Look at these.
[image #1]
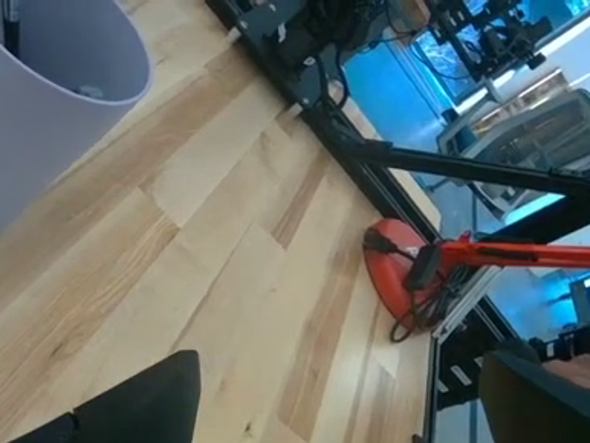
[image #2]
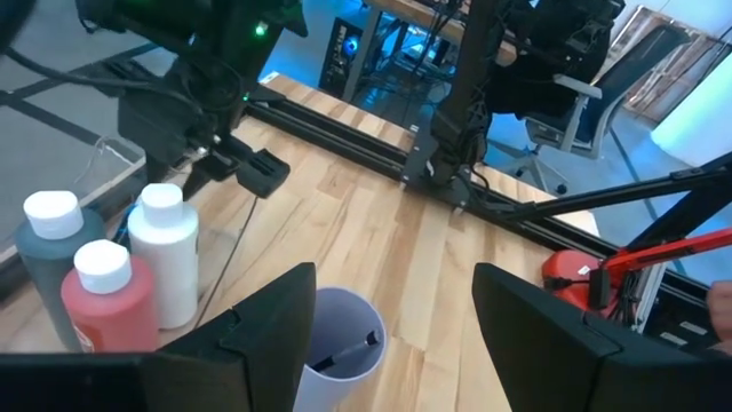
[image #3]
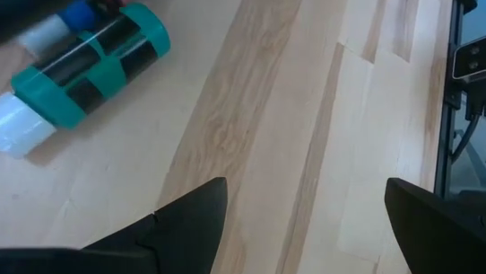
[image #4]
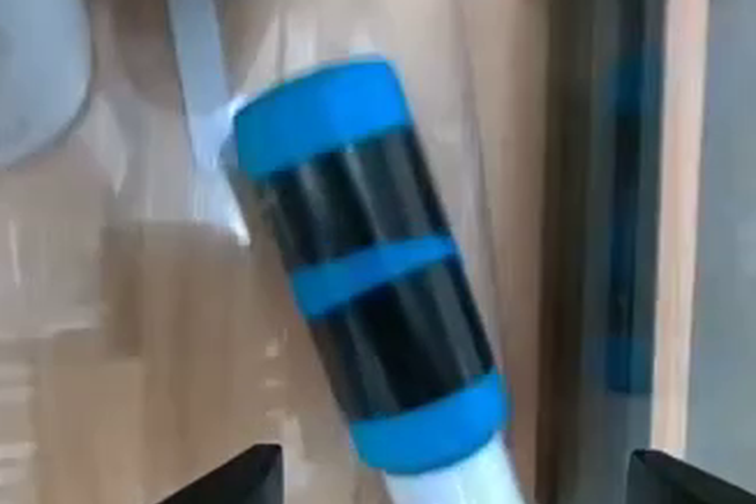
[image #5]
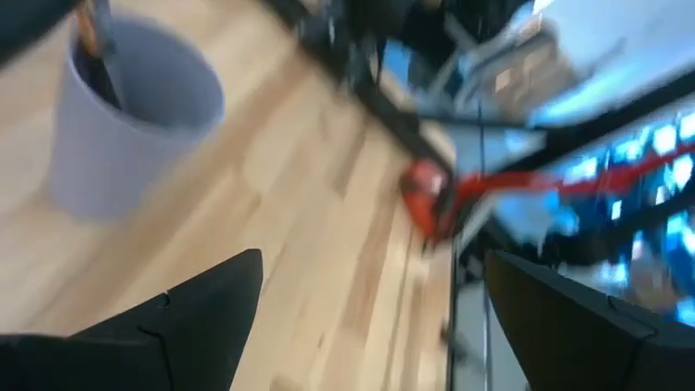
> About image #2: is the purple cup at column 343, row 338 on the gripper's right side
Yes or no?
No.
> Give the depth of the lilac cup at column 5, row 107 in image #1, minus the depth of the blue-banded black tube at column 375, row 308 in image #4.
5.0 cm.
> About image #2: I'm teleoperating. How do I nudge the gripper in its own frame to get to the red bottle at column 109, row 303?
Left by 17.0 cm / down by 7.6 cm / forward by 9.5 cm.
